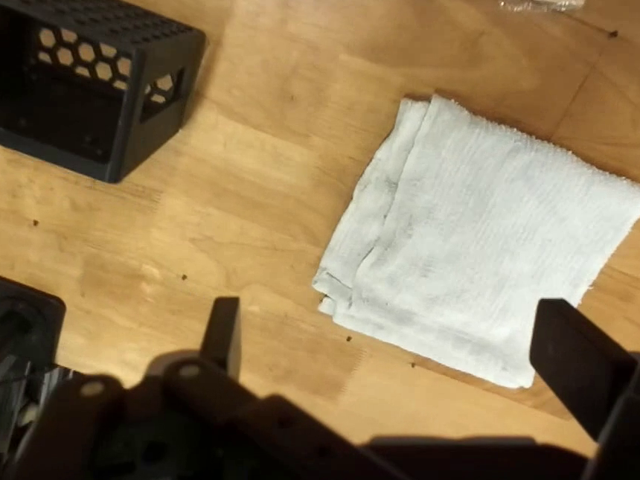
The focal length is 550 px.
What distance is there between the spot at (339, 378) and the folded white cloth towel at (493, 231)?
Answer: 20.1 cm.
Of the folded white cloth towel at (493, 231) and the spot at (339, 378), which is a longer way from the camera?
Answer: The spot at (339, 378).
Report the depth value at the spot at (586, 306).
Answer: 47.9 cm.
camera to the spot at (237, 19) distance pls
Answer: 39.1 cm.
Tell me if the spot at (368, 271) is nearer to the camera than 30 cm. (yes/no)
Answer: No.
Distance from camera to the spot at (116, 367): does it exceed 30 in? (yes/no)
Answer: No.
